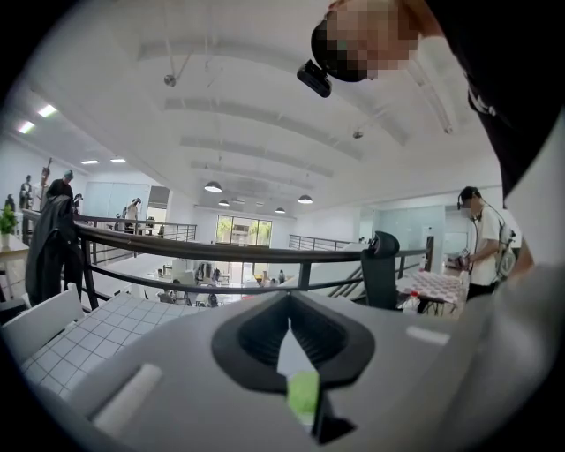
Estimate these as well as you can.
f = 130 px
Prompt: Under 0.4 m from the camera, the surface at (283, 255)? Answer yes or no.
Response: no

Prompt: Which would the camera see as farther away: the surface at (337, 135) or the surface at (246, 185)?
Response: the surface at (246, 185)

Prompt: How far is the surface at (246, 185) to the surface at (283, 255)?
Response: roughly 5.39 m

Prompt: what depth is the surface at (304, 233) at
Response: roughly 6.01 m

Prompt: The surface at (260, 170) — depth?
Response: roughly 4.72 m

Prompt: Give me the depth of the surface at (197, 273).
Response: roughly 5.14 m

Prompt: Depth reading at the surface at (315, 189)?
Response: roughly 5.52 m

Prompt: The surface at (304, 233) and the surface at (197, 273): distance?
Response: roughly 5.19 m

